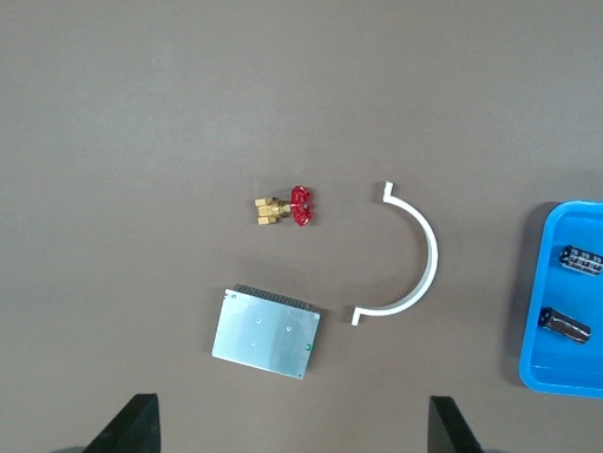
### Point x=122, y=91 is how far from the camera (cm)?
approx. 62.7 cm

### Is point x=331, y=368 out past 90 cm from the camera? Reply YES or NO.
NO

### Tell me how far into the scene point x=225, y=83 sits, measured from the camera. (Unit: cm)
approx. 61.4 cm

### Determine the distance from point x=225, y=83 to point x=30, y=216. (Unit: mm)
approx. 336 mm

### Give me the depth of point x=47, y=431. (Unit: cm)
approx. 70.0 cm

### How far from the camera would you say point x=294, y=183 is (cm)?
approx. 62.3 cm

